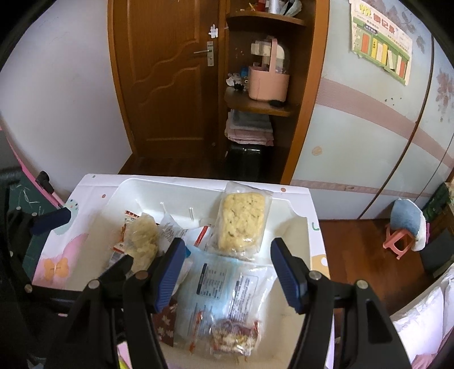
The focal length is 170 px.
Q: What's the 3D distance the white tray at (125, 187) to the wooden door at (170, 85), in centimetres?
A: Straight line: 115.4 centimetres.
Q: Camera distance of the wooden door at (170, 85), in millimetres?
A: 1061 millimetres from the camera.
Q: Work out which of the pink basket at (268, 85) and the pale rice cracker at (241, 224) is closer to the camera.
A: The pale rice cracker, I think.
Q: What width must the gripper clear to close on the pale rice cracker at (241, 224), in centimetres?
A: 6.7 centimetres or so.
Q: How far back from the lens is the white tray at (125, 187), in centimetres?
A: I'd say 27.6 centimetres.
